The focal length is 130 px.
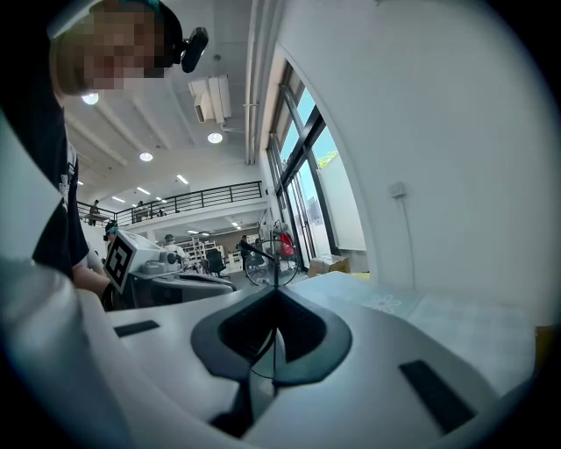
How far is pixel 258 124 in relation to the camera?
4.013 meters

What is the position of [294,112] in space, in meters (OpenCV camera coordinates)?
(0.320, -2.295, 2.313)

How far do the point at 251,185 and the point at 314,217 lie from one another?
4.077 m

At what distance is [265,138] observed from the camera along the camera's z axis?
459.5 cm

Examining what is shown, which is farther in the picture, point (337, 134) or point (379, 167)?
point (337, 134)

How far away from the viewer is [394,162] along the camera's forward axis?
25.00 inches

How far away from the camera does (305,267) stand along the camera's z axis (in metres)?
3.592

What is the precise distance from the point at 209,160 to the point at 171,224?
3.298m

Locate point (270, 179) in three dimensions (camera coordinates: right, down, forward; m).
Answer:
(-0.339, -1.672, 5.093)

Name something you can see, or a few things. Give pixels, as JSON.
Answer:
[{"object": "round lens", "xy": [263, 263]}]

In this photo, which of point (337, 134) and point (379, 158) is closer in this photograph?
point (379, 158)

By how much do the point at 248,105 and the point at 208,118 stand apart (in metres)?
1.740

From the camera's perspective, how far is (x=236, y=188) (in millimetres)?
5653

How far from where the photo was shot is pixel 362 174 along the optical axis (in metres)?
0.925

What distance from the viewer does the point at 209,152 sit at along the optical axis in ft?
17.176

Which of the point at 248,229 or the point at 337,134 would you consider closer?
the point at 337,134

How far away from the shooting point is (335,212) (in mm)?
1949

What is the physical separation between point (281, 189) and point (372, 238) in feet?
11.898
